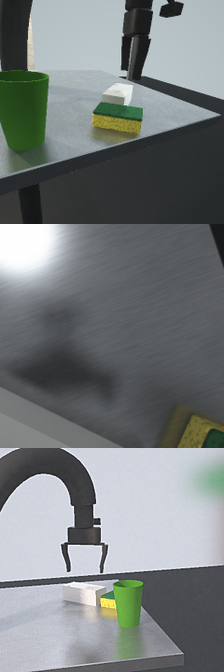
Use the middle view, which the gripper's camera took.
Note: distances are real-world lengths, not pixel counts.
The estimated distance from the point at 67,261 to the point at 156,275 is 62 mm.
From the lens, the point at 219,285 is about 244 mm away.
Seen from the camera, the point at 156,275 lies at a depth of 237 mm.
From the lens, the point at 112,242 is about 230 mm away.
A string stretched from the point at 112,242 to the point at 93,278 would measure 28 mm.
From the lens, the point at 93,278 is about 230 mm away.
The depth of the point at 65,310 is 228 mm.
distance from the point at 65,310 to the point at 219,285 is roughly 108 mm
